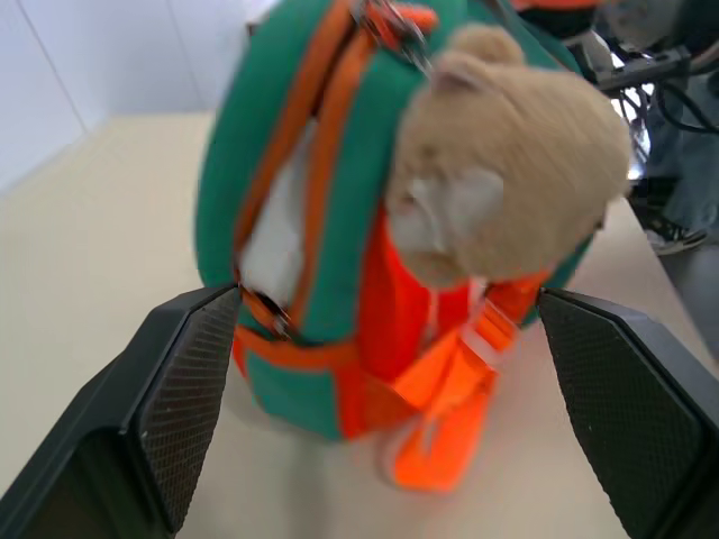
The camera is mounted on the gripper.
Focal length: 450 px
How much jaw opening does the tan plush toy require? 2.6in.
